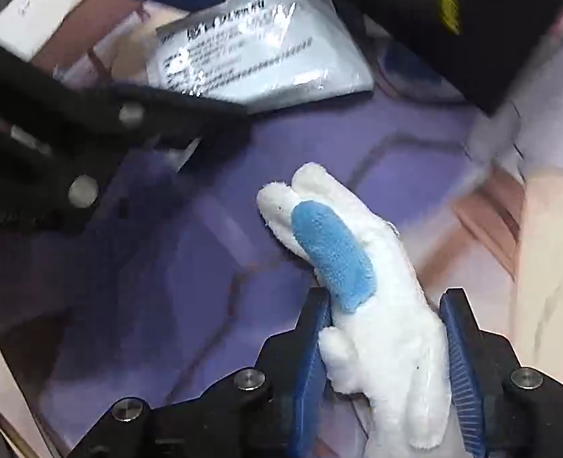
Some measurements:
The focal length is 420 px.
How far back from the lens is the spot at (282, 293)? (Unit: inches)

5.3

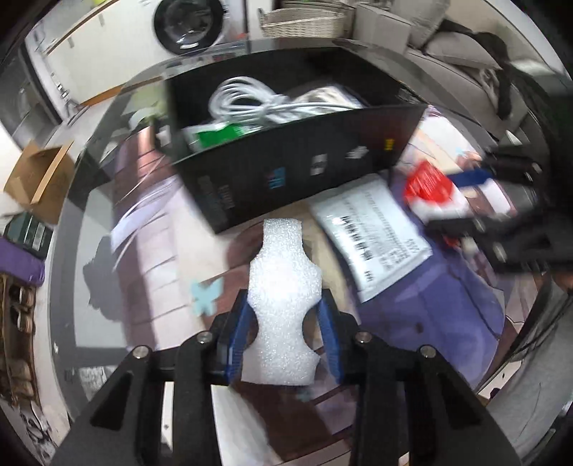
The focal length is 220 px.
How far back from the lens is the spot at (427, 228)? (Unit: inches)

5.7

